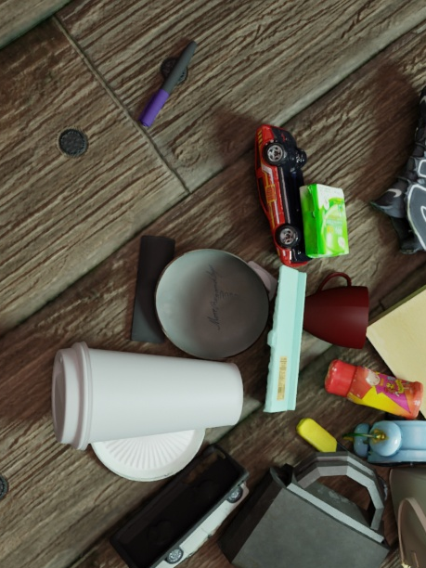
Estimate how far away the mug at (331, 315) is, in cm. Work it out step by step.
Opposite edges: (336, 271), (336, 345)
True size across the view ≈ 10.2 cm
Apparent size = 345 − 271 = 74 px
Focal length ≈ 850 px
Depth = focal length × true size / apparent size = 850 × 10.2 / 74 = 117.2 cm
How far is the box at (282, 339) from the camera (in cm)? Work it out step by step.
Opposite edges: (290, 268), (278, 412)
True size across the view ≈ 19.1 cm
Apparent size = √((290 − 278)² + (412 − 268)²) = 144 px
Depth = focal length × true size / apparent size = 850 × 19.1 / 144 = 112.7 cm
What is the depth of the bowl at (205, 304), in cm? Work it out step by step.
Opposite edges: (155, 304), (269, 304)
True size across the view ≈ 15.0 cm
Apparent size = 269 − 155 = 114 px
Depth = focal length × true size / apparent size = 850 × 15.0 / 114 = 111.8 cm
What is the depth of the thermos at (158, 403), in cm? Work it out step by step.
Opposite edges: (51, 395), (243, 395)
True size across the view ≈ 23.9 cm
Apparent size = 243 − 51 = 192 px
Depth = focal length × true size / apparent size = 850 × 23.9 / 192 = 105.8 cm
